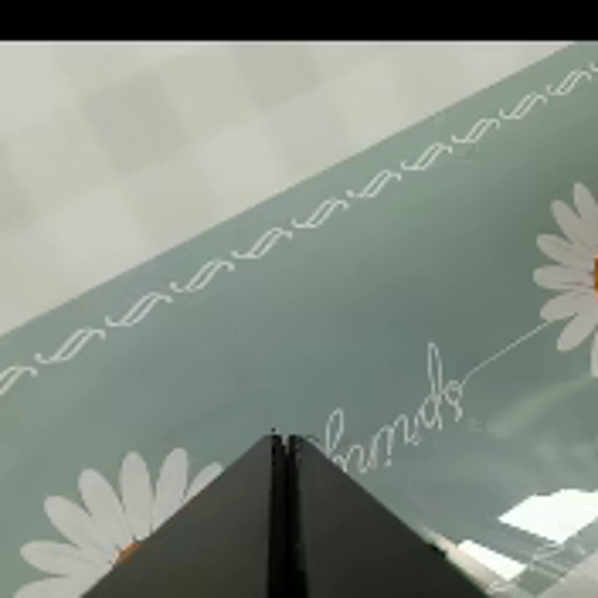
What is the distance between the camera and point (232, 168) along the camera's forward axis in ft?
1.300

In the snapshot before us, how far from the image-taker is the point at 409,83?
0.434 meters

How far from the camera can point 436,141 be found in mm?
438

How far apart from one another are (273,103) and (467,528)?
243 mm

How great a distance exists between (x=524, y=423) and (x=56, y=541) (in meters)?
0.252

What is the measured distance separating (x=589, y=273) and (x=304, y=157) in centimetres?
18.2

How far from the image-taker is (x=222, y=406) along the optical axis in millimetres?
387

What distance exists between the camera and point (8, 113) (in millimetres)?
361

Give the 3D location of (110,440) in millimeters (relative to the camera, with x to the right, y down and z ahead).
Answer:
(-86, 64, 368)

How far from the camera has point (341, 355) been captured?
0.411 metres

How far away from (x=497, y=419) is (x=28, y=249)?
25.6 cm

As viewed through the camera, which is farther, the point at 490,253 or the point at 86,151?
the point at 490,253

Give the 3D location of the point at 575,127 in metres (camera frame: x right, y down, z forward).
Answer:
(0.158, -0.098, 0.471)

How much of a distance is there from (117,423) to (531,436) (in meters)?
0.227

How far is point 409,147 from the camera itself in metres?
0.432

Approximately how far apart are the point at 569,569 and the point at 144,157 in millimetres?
320

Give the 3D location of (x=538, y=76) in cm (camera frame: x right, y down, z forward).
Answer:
(13.4, -12.5, 46.4)

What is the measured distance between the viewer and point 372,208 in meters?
0.422

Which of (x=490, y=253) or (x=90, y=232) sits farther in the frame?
(x=490, y=253)

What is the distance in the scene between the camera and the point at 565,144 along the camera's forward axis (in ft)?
1.534

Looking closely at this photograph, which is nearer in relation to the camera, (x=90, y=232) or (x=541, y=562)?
(x=90, y=232)
